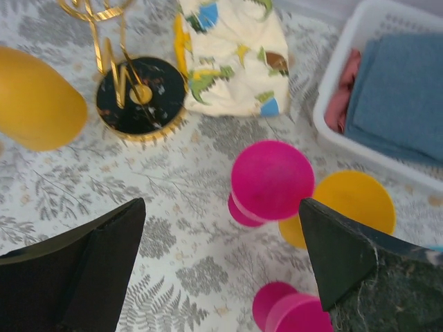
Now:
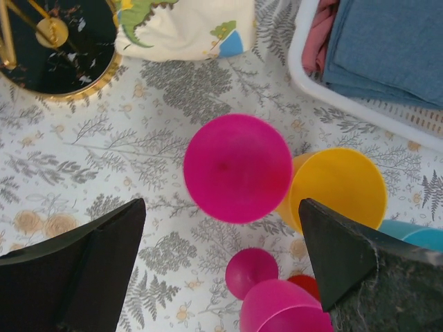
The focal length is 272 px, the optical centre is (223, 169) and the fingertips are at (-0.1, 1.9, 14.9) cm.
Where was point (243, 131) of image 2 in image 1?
[276, 160]
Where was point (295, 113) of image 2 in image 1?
[320, 165]
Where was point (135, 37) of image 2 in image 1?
[199, 97]
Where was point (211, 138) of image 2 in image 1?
[248, 166]
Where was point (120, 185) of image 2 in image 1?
[170, 209]
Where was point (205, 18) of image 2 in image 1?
[251, 88]
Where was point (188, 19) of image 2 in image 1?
[239, 88]
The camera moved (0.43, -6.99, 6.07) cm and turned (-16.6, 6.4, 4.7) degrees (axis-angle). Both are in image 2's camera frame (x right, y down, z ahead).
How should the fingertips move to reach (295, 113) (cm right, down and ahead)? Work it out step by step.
Same point in image 1: (320, 165)
Lens distortion: small
With the camera's turn undone = (320, 165) rotated by (16.6, -6.4, -4.7) degrees = (287, 78)
Shift in y = 78 - 113 = -35 px
Pixels from centre = 78 - 169 = -91 px
Depth = (focal length · move down - pixels from centre · move ahead) / shift = (272 · (-6.99) - (-91) · 6.07) / (-35) = (-1901.28 - (-552.37)) / (-35) = -1348.91 / (-35) = 38.5 cm
Right of the camera = (x - centre x) · depth / focal length = (295 - 223) · 38.5 / 272 = 10.2 cm
Down from the camera = (y - centre y) · depth / focal length = (113 - 169) · 38.5 / 272 = -7.9 cm
From the fingertips = (right, down, depth) - fingertips = (10.2, -7.9, 38.5) - (-0.1, 1.9, 14.9) = (10.3, -9.8, 23.6) cm
If I closed now, would that point be between the fingertips? no
